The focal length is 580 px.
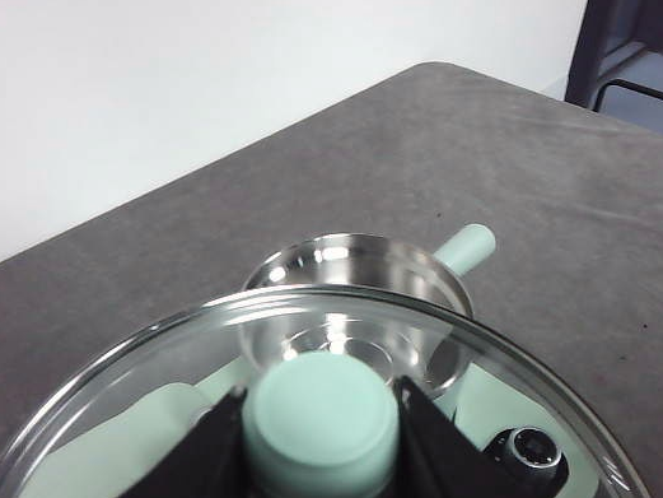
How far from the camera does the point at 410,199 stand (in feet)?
2.35

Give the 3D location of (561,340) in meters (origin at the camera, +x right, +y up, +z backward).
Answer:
(0.214, -0.086, -0.542)

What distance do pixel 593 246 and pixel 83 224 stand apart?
0.58 meters

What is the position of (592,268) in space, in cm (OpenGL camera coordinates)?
(27.6, -2.0, -62.0)

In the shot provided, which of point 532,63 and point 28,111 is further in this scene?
point 532,63

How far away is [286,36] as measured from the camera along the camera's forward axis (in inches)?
30.56

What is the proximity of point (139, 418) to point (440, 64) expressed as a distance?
3.172ft

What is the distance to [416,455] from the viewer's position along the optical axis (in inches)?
3.50

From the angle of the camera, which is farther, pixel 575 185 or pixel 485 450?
pixel 575 185

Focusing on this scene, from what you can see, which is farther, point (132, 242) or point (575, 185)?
point (575, 185)

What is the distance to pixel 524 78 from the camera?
4.425 ft

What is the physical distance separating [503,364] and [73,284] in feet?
1.74

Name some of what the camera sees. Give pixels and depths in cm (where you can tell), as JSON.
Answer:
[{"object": "glass lid", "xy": [159, 387]}, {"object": "mint-green steamer pot", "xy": [360, 289], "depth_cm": 18.9}]

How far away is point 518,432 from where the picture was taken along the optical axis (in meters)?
0.38

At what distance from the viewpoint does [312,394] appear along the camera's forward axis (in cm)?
11.1

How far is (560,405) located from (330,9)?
2.472 feet

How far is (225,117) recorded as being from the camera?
0.77 m

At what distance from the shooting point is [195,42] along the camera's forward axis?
680 mm
